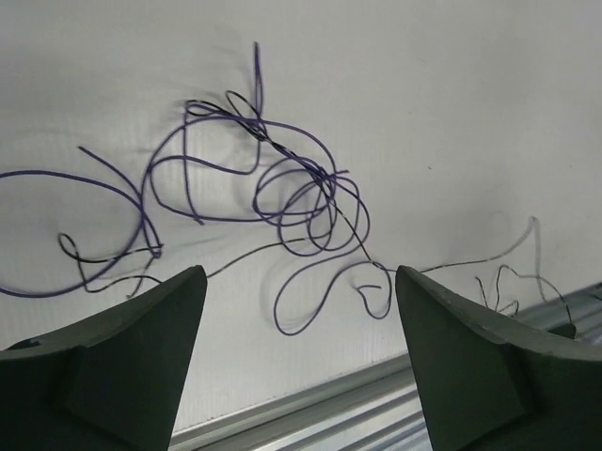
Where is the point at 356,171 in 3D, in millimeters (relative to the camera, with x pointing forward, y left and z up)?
(289, -52, 50)

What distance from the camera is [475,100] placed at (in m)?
0.341

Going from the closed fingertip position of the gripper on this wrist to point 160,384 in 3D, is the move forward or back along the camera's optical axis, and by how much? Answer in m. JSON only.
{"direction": "back", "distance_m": 0.044}

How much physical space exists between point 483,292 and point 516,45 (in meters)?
0.260

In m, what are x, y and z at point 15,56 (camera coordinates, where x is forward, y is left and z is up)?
(0.178, 0.131, 0.086)

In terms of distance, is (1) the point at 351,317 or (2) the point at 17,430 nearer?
(2) the point at 17,430

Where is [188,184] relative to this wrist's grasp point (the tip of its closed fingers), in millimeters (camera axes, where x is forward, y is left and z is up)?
(80, 62, 49)

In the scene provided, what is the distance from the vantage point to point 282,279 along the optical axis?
0.277 m

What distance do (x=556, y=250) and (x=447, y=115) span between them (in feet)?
0.952

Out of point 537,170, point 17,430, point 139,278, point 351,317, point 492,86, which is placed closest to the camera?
point 17,430

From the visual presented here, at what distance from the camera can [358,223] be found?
30.1 cm

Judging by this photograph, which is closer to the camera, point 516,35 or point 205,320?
point 205,320

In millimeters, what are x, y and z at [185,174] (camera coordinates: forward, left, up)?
(227, 65, 38)

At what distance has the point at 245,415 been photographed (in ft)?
0.945

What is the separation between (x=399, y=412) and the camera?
0.377 metres

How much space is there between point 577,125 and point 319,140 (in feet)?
1.260

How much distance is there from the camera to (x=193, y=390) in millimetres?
261

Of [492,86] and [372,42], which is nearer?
[372,42]

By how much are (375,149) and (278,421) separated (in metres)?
0.238

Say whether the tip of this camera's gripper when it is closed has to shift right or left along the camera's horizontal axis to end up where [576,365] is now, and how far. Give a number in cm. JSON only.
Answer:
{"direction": "right", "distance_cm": 4.2}

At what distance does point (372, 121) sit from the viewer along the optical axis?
28.7 cm

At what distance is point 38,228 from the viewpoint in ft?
0.644

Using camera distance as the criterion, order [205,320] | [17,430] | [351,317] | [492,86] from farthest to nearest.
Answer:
1. [492,86]
2. [351,317]
3. [205,320]
4. [17,430]

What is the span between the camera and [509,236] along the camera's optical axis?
1.357ft

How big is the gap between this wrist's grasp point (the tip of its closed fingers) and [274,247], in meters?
0.119

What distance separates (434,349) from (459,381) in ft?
0.056

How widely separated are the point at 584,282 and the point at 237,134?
58.2 centimetres
